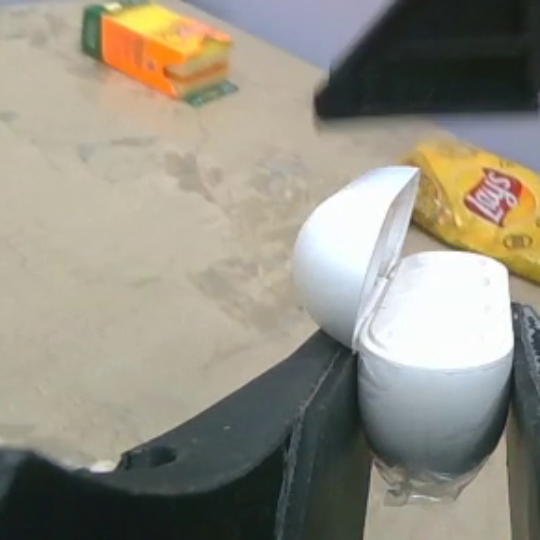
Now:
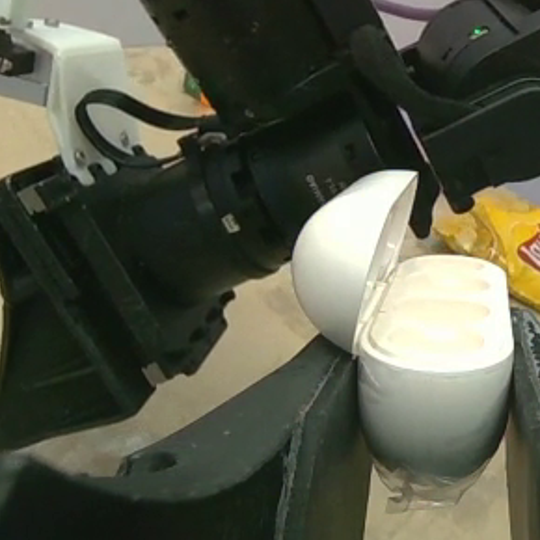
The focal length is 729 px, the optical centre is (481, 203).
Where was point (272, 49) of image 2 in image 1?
moved
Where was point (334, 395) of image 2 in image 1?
on the gripper
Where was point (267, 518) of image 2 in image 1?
on the gripper
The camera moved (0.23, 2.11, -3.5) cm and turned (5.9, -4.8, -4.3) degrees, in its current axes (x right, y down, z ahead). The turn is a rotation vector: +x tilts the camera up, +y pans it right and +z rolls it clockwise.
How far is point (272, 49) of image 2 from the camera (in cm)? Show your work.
Match in image 1: it moved, so can't triangulate
Estimated depth: about 24.0 cm
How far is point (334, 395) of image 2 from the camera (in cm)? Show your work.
Match in image 1: it moves with the camera, so can't triangulate
Estimated depth: about 9.5 cm
